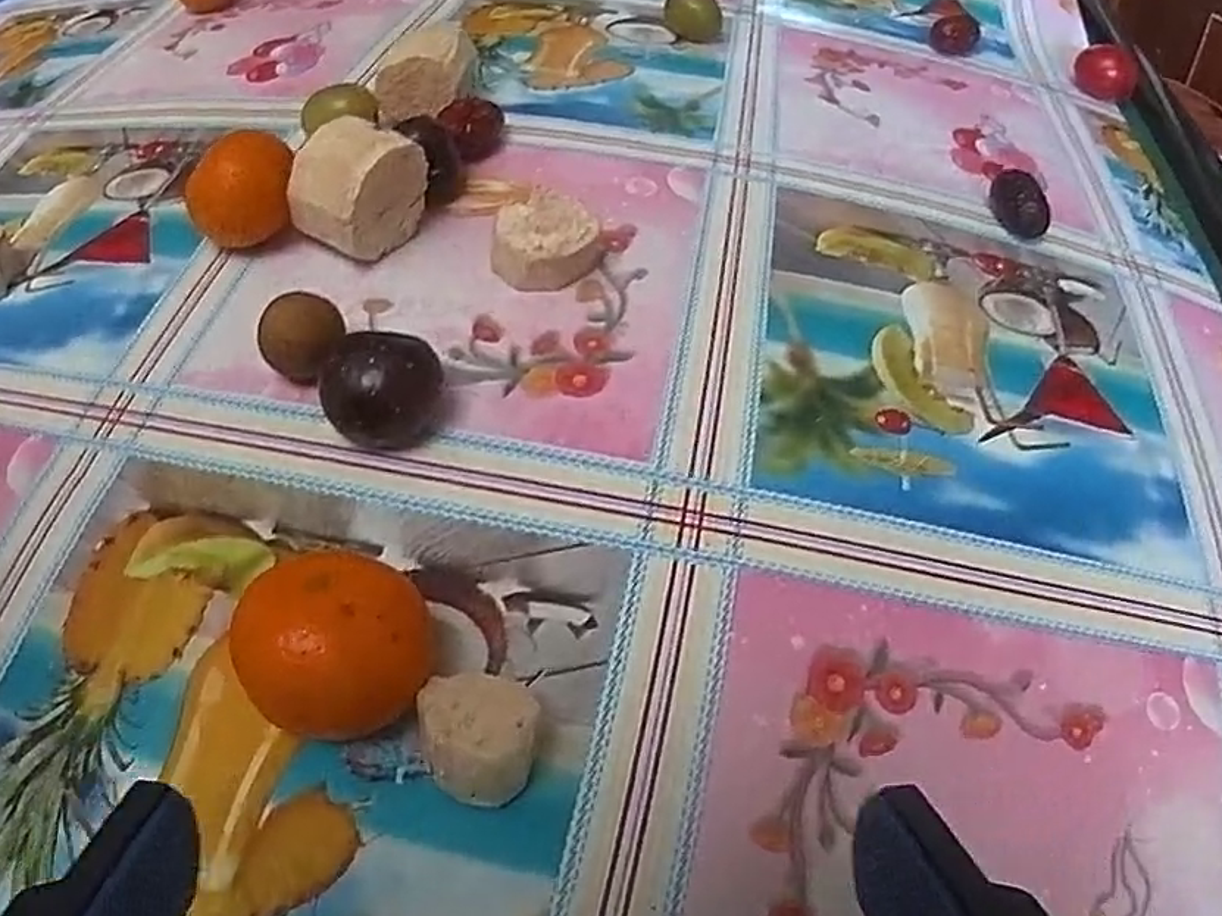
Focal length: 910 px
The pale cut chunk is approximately 2.1 cm in width.
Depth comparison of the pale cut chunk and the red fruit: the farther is the red fruit.
